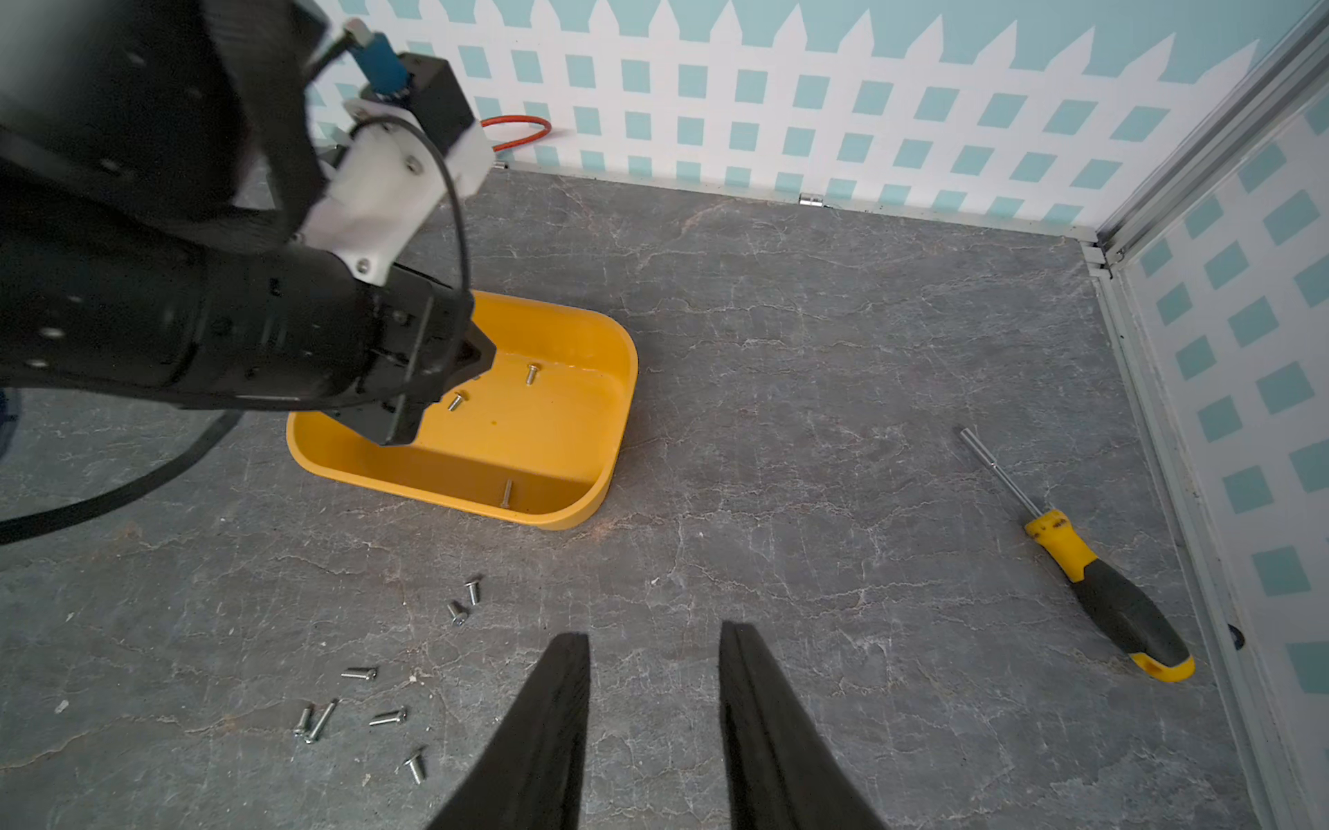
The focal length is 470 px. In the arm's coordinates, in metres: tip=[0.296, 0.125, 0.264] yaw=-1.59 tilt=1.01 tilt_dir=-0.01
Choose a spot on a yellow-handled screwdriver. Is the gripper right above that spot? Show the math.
Yellow-handled screwdriver: at (1123, 612)
Spot straight below the gripper: (663, 694)
Gap right in the image ≈ 0.304 m
Gap up in the image ≈ 0.046 m
Image right, in the arm's axes = (cos(yaw), sin(yaw)) = (cos(-1.59), sin(-1.59)) = (-0.019, -1.000)
Image up, in the arm's axes = (-sin(yaw), cos(yaw)) = (1.000, -0.019)
Move = gap right × image right + gap up × image up = 0.304 × (-0.019, -1.000) + 0.046 × (1.000, -0.019) = (0.040, -0.305) m
Goal = tip + move = (0.296, 0.125) + (0.040, -0.305) = (0.336, -0.180) m
Distance to move = √(0.040² + (-0.305)²) = 0.308 m
Lined up (within 0.02 m)? 0.308 ≥ 0.02, so no
